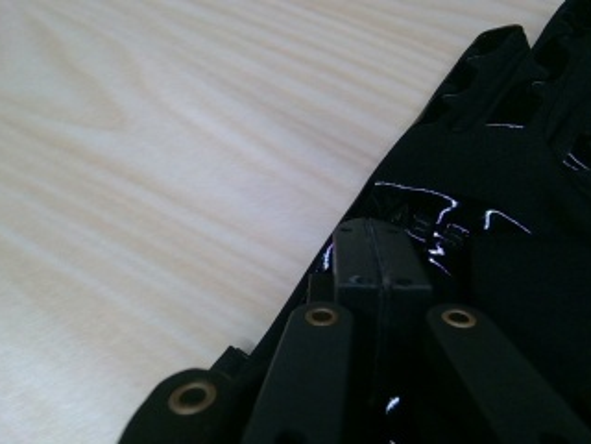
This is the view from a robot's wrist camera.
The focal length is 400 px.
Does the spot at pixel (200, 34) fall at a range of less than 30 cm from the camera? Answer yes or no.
Yes.
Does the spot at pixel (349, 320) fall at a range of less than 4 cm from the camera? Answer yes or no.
No.
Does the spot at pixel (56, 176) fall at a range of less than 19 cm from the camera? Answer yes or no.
Yes.
